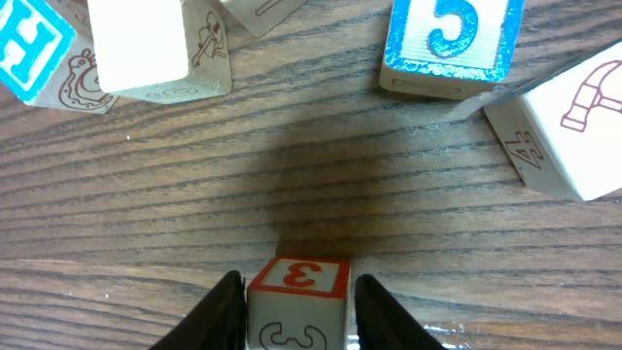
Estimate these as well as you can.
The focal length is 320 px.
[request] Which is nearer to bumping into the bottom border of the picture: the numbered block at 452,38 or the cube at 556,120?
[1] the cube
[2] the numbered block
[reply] [1]
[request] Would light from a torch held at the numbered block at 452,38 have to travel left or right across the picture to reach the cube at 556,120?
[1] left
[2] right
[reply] [2]
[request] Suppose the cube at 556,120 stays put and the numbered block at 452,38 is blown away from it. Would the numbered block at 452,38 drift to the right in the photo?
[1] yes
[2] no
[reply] [2]
